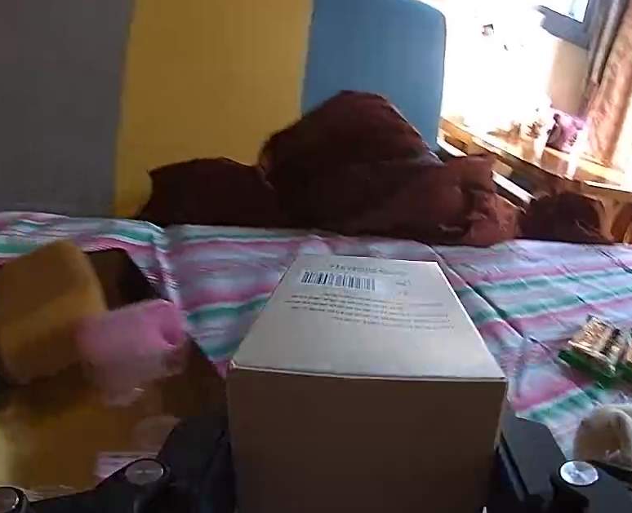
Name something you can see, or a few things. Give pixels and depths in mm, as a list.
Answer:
- beige carton (365, 406): 84 mm
- pink roll (128, 338): 253 mm

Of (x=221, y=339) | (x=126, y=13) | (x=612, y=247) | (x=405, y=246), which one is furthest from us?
(x=126, y=13)

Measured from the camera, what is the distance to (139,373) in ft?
0.82

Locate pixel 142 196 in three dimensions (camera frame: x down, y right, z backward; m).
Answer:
(-0.122, -0.361, -0.992)

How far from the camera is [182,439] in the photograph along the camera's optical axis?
0.09 m

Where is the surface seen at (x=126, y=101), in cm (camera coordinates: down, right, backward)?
(-30.6, -38.5, -92.2)

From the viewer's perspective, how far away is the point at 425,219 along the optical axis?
58.2 cm

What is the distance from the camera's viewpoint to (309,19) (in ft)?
3.31

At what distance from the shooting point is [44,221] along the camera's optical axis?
466mm

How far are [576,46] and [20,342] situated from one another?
6.203 feet

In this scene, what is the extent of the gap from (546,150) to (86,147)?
128.1 centimetres

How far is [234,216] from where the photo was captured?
60.3 cm

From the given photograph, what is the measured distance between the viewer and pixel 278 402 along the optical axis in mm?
86

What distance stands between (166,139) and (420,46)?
2.093 ft

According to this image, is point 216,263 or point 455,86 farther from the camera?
point 455,86

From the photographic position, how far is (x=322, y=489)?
9.0 cm

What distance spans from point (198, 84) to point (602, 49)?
4.784 ft

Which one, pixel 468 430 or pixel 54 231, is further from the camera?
pixel 54 231
